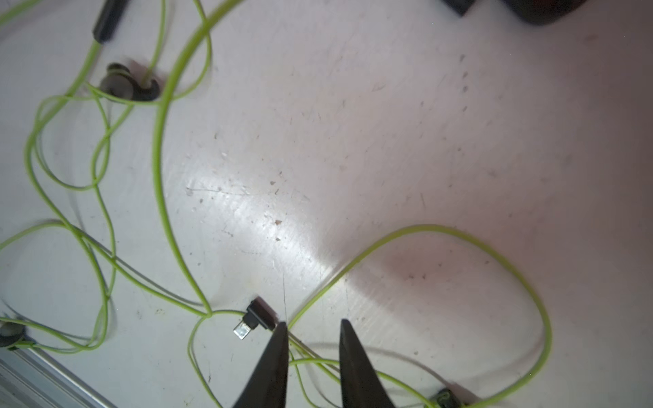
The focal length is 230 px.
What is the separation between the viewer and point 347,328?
3.40 inches

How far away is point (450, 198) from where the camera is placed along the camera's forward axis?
0.11 m

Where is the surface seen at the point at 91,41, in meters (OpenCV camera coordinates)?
(-0.122, -0.083, 0.125)

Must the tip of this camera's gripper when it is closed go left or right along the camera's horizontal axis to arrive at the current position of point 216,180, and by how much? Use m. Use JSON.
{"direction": "left", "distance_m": 0.056}

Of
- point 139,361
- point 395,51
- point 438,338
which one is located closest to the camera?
point 395,51

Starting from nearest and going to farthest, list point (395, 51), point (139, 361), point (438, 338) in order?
point (395, 51)
point (438, 338)
point (139, 361)

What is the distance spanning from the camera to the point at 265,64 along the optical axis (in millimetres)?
110

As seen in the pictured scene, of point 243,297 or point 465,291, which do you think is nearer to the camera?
point 465,291

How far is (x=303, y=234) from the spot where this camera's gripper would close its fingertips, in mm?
47

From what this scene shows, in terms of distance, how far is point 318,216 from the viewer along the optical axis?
0.12 meters

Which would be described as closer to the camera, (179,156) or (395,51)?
(395,51)

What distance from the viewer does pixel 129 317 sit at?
0.17m

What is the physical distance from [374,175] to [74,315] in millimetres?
243

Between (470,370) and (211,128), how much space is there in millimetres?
188

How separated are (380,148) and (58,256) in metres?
0.23

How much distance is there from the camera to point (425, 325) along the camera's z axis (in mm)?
125

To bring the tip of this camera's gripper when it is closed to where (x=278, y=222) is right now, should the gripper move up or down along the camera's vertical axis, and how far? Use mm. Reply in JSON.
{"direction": "up", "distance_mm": 41}

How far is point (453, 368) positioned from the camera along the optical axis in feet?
0.42

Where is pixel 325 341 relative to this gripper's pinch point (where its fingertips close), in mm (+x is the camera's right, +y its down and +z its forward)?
(6, 28, 44)

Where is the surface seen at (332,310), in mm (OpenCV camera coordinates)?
(10, 59, 134)

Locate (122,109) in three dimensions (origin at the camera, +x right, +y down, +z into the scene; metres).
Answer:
(-0.110, -0.050, 0.130)

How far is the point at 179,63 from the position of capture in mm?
118

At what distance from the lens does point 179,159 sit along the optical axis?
130mm

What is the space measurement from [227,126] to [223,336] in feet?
0.41

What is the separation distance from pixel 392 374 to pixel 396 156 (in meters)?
0.12

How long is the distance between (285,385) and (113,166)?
150mm

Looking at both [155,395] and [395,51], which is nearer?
[395,51]
